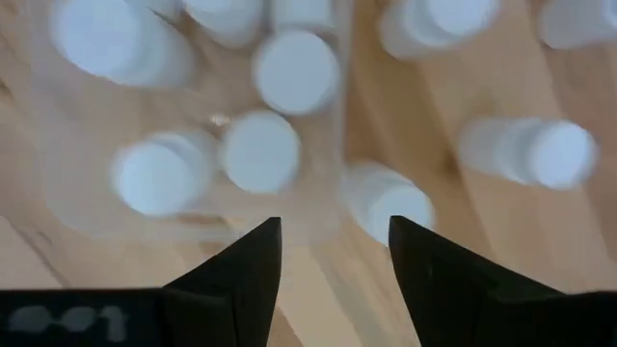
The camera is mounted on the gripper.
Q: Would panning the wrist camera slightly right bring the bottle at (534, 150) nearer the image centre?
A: yes
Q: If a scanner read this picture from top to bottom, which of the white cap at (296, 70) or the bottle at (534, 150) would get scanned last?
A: the bottle
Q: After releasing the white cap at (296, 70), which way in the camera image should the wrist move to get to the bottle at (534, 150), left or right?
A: right
